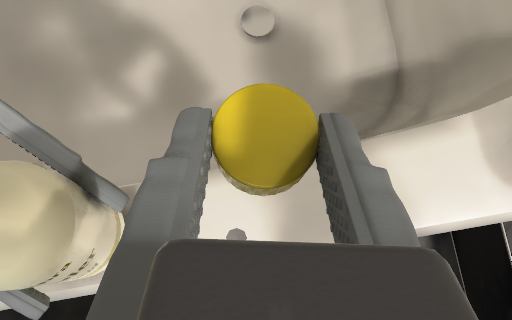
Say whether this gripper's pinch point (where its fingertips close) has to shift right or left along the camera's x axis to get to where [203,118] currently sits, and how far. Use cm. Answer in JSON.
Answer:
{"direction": "left", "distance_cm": 2.0}

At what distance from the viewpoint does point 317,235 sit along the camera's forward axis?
0.363 metres

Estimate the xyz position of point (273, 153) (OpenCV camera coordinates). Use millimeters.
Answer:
(6, -2, 156)

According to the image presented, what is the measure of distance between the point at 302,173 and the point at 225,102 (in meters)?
0.035

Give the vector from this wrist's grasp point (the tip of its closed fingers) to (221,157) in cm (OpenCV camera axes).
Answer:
(-1.4, 0.9, -1.3)

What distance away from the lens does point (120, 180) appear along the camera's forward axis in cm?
75.6

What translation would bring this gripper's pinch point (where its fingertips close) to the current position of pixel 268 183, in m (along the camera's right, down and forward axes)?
(0.001, 0.017, -0.014)

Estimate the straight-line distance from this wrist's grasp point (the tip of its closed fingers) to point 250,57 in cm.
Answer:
66.0

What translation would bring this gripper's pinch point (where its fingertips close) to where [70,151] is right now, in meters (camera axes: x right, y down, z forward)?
(-0.110, 0.005, 0.108)

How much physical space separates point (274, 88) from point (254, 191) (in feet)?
0.117

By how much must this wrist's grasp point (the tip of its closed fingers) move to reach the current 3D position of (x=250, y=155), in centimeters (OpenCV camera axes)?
(-0.5, 0.8, -1.2)

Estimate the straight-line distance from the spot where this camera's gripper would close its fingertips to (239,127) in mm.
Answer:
14

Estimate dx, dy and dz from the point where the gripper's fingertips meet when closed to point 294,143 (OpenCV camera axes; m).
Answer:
(0.010, 0.004, -0.011)

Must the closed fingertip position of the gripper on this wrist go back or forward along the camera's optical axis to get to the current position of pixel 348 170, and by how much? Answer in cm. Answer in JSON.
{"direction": "back", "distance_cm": 3.8}

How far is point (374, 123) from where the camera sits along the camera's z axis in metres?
0.777

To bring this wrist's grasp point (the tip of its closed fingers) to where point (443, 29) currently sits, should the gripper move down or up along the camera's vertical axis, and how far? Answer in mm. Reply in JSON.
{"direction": "up", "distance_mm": 178}

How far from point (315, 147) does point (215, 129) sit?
33mm

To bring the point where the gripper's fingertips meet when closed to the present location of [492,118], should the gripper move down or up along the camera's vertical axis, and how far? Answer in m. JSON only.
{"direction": "up", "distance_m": 0.024}

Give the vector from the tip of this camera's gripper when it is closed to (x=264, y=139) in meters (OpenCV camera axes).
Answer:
(0.000, 0.003, -0.011)

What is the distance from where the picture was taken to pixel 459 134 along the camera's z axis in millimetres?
383
